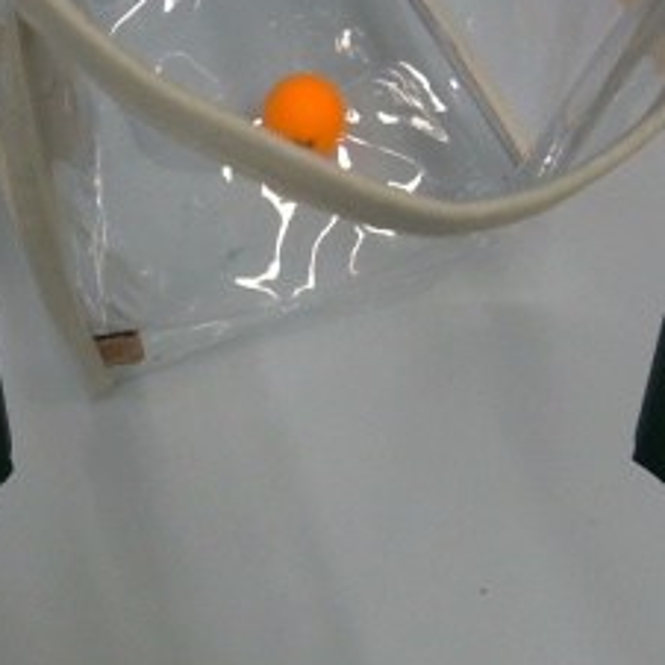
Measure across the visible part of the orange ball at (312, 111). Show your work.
Actual size ≈ 3.8 cm
Edges: (273, 91), (344, 127)
Apparent size = √((344 − 273)² + (127 − 91)²) = 80 px
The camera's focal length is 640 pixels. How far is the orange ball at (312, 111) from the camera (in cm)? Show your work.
Depth = focal length × actual size ÷ apparent size = 640 × 3.8 ÷ 80 = 30.4 cm
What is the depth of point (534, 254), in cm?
31.6
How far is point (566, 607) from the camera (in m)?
0.279
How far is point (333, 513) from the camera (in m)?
0.289
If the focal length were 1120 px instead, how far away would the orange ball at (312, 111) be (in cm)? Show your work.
Depth = focal length × actual size ÷ apparent size = 1120 × 3.8 ÷ 80 = 53.2 cm
